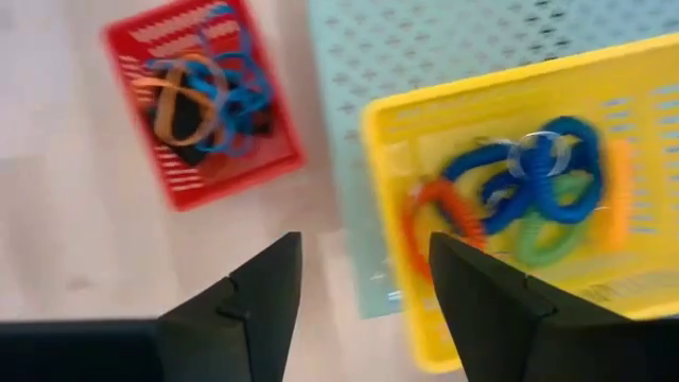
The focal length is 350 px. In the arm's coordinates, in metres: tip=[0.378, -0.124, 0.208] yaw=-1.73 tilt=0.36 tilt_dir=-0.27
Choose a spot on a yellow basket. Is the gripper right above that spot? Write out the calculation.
Yellow basket: pixel (521, 191)
Where the gripper would land: (351, 222)
Error right in the image ≈ 0.090 m
Error up in the image ≈ 0.019 m
Image right, in the arm's axes = (cos(yaw), sin(yaw)) = (cos(-1.73), sin(-1.73)) = (-0.159, -0.987)
Image up, in the arm's axes = (-sin(yaw), cos(yaw)) = (0.987, -0.159)
Move = error right × image right + error up × image up = 0.090 × (-0.159, -0.987) + 0.019 × (0.987, -0.159) = (0.004, -0.092) m
New position = tip + move = (0.378, -0.124) + (0.004, -0.092) = (0.382, -0.216) m
Distance to move = √(0.004² + (-0.092)²) = 0.092 m
Lined up (within 0.02 m)? 0.092 ≥ 0.02, so no
